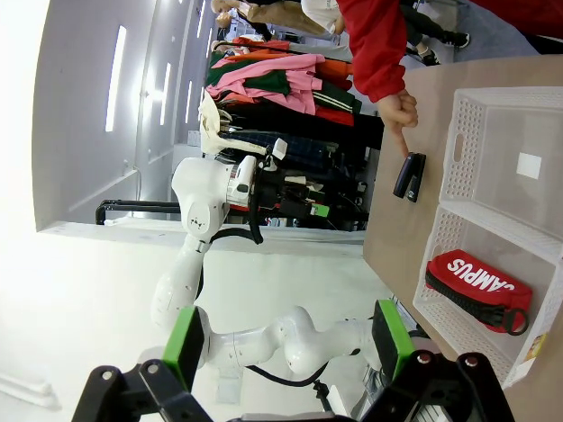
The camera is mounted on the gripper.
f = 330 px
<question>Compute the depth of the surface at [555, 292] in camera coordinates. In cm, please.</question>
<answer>Approximately 30.0cm.</answer>
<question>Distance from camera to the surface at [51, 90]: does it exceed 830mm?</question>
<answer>yes</answer>
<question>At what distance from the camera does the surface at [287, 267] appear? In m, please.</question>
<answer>The camera is 1.996m from the surface at [287, 267].</answer>
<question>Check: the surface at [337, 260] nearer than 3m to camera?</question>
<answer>yes</answer>
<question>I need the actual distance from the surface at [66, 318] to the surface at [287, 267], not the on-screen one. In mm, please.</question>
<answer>About 1525mm apart.</answer>
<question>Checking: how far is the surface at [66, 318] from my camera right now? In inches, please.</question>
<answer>The camera is 68.5in from the surface at [66, 318].</answer>
